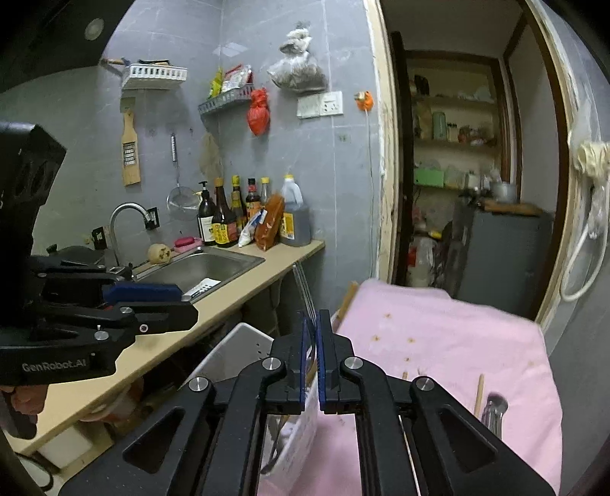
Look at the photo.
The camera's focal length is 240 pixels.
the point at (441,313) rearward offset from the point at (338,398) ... 35.3 centimetres
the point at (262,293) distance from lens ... 96.0 centimetres
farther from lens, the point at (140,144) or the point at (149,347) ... the point at (140,144)
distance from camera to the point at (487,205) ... 84.6 centimetres
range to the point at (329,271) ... 91.9 centimetres
